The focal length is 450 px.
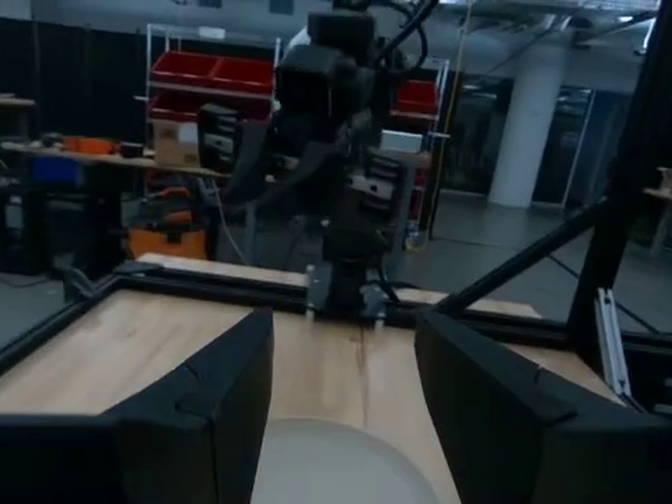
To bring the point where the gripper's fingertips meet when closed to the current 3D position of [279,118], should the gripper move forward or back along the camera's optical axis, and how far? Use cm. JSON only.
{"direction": "forward", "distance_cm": 26.0}

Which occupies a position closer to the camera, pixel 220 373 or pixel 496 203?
pixel 220 373

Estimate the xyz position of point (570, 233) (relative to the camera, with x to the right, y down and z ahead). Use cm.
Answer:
(33.9, -2.7, 67.1)

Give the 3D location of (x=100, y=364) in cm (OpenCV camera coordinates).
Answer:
(-28.2, 13.5, 52.3)

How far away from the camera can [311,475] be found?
0.38m

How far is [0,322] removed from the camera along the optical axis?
208.5 cm

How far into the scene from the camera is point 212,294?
73.3cm

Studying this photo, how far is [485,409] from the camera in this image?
7.5 centimetres

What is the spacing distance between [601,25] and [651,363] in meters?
5.01

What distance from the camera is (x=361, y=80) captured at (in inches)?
14.17

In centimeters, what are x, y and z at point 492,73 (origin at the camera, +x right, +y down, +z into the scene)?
(159.5, -183.2, 473.3)

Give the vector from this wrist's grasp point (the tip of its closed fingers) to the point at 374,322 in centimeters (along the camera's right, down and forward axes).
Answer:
(5.4, 9.0, 60.1)

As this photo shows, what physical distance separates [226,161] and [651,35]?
1.905ft

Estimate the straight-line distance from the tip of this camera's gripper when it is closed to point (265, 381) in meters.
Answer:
0.03

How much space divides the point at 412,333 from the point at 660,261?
4.59m

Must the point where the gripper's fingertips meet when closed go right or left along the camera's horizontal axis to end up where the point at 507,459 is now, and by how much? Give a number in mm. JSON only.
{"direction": "right", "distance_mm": 21}

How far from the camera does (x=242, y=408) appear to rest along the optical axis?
0.07m

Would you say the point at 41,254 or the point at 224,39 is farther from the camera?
the point at 224,39

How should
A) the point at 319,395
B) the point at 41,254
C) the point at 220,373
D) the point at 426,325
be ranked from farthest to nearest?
1. the point at 41,254
2. the point at 319,395
3. the point at 426,325
4. the point at 220,373

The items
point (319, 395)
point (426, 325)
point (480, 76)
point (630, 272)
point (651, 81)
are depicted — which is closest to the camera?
point (426, 325)

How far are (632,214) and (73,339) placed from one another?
774mm

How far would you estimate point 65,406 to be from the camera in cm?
44.1

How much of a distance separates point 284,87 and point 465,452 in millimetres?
328

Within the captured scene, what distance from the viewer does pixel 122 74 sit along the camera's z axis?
11.901 ft

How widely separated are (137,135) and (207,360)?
3.87 meters

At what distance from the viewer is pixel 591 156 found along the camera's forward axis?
4882mm

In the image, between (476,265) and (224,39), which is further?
(224,39)
